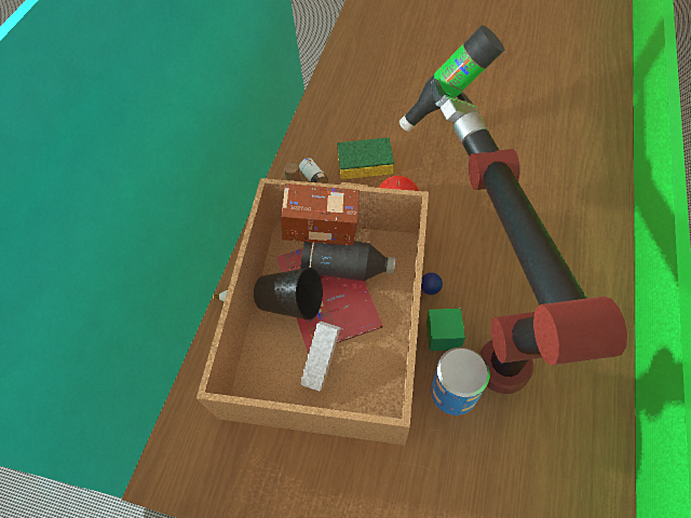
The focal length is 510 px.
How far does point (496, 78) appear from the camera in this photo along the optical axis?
1197mm

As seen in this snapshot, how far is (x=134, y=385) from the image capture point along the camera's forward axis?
1297 millimetres

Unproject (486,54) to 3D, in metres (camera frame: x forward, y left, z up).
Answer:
(0.890, -0.244, 0.354)

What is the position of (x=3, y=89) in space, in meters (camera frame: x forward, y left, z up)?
(0.769, 0.511, 0.254)

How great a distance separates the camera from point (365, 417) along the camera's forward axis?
0.698m

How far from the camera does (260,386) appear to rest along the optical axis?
847 mm

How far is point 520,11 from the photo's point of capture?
1320mm

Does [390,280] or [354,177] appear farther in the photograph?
[354,177]

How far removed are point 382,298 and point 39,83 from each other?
0.668 m

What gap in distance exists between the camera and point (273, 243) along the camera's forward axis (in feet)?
3.250

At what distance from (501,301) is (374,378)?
0.870 feet

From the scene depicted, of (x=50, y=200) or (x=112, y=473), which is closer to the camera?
(x=50, y=200)

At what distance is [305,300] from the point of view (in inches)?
35.61

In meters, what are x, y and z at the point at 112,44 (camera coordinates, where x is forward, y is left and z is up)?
(0.974, 0.441, 0.406)

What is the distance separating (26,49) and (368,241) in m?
0.638

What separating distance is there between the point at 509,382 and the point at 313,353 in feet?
1.008

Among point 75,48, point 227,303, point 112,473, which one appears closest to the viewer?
point 227,303

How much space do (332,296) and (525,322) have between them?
1.186ft

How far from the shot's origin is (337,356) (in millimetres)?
866

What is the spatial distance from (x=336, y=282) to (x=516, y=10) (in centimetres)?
91.1

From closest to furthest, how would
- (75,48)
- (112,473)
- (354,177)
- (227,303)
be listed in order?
(227,303)
(75,48)
(354,177)
(112,473)

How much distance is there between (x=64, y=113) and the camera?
892mm

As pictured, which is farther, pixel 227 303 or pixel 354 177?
pixel 354 177
